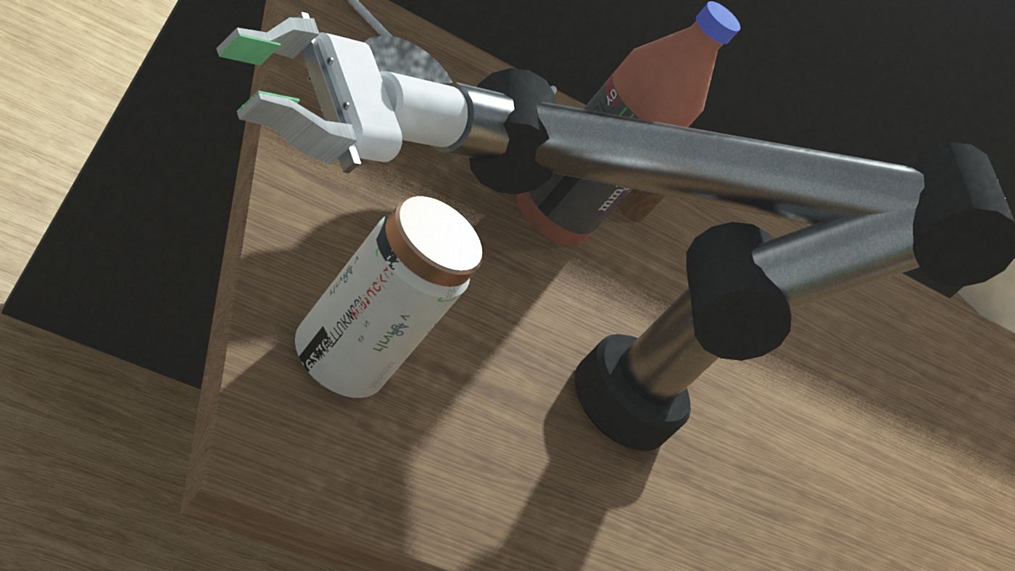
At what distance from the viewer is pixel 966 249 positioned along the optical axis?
0.88 m

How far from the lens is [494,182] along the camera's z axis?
1020 millimetres

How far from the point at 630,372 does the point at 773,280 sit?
0.415 feet

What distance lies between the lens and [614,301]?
1.11 meters

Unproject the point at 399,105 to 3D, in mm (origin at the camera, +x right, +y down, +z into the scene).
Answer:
(-70, -116, 916)

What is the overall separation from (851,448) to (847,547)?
0.393ft

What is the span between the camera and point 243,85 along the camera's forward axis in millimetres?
1612

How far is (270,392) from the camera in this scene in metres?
0.83

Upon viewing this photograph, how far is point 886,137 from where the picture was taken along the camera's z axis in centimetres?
169.6

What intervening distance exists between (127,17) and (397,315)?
1757 millimetres

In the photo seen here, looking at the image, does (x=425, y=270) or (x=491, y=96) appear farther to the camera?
(x=491, y=96)

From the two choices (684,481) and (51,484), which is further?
(51,484)

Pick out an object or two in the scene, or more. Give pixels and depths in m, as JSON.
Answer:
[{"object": "jar", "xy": [388, 297], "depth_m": 0.808}]

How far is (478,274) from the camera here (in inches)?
40.59

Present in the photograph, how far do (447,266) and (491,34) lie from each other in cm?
82.5

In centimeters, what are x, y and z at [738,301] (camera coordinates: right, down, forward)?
(14.8, 1.0, 91.0)

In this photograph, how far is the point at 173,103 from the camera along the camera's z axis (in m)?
1.63

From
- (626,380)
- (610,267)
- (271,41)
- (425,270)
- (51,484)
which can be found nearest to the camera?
(425,270)
